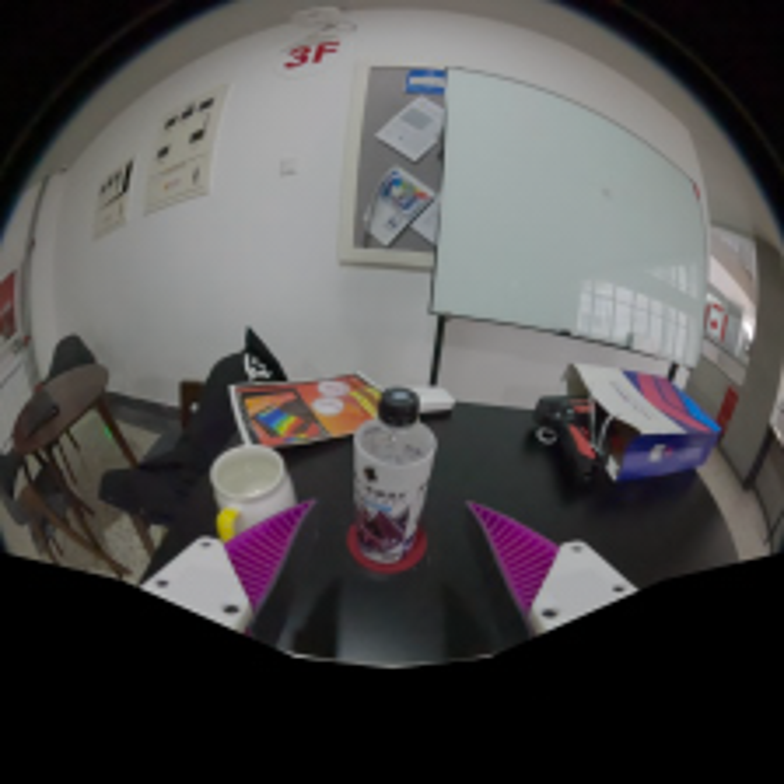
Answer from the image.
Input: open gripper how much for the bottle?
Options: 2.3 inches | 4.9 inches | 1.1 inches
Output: 2.3 inches
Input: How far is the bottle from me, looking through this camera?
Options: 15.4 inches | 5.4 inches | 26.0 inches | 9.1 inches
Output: 9.1 inches
